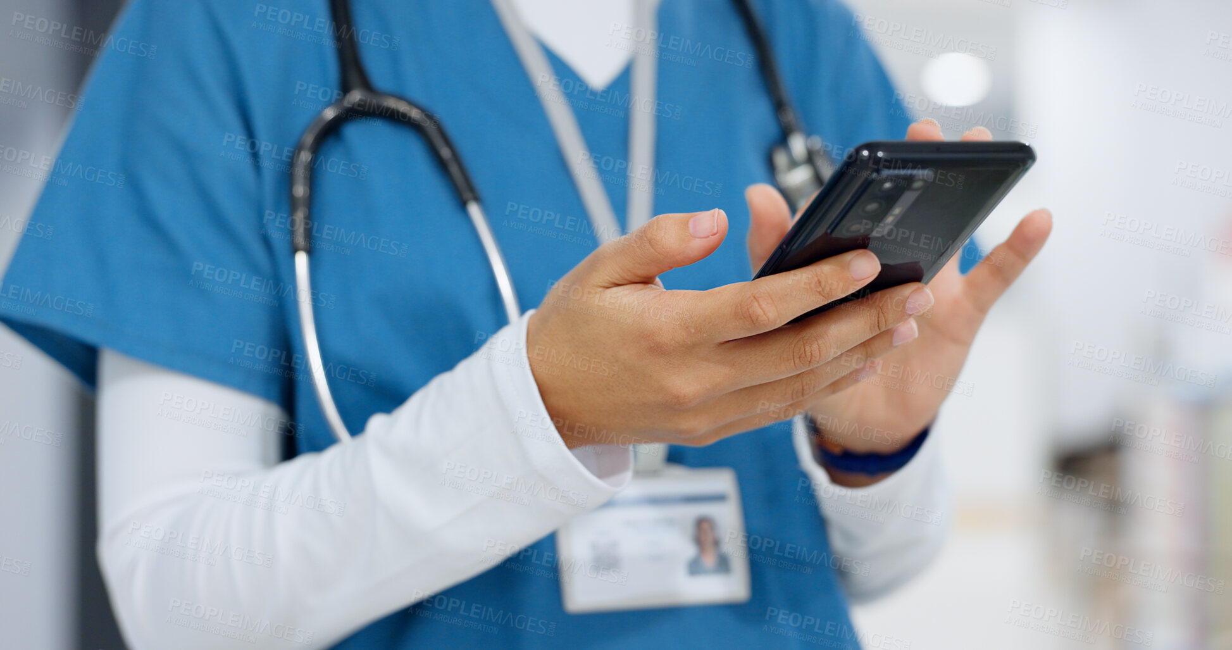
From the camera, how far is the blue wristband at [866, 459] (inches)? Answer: 19.0 in
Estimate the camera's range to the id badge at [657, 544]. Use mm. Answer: 464 mm
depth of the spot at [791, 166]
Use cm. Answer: 54.0 cm
